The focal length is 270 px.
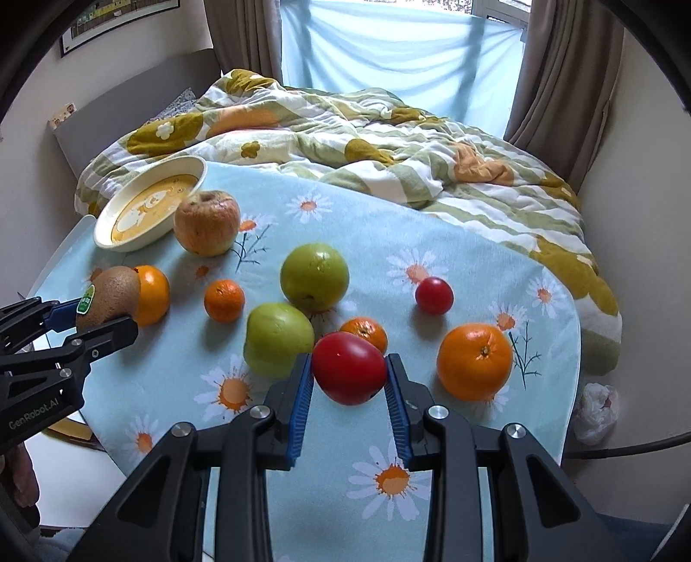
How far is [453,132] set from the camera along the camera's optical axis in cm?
81.4

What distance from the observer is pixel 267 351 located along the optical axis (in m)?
0.160

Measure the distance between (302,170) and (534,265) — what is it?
22.84 inches

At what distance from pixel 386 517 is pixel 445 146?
82.4 centimetres

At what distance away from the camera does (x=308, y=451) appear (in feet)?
0.533

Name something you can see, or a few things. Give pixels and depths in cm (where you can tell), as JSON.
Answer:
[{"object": "red tomato", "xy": [349, 368], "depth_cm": 10.5}, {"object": "kiwi", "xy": [113, 294]}]

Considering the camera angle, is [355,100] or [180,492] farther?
[355,100]

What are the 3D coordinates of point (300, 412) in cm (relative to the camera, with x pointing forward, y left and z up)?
(8.6, 1.6, -4.1)

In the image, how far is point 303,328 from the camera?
17.2 cm

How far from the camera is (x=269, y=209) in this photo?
29.4 centimetres

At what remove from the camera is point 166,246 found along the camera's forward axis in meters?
0.266

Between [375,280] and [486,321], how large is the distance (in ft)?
0.365

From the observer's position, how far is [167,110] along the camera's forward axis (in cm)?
88.3

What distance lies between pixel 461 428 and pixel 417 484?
0.123 m

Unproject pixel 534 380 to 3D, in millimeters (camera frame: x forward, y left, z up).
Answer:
(185, -170, -76)

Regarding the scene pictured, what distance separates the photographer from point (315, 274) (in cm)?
18.7

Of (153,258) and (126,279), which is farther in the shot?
(153,258)

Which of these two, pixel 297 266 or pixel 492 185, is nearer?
pixel 297 266
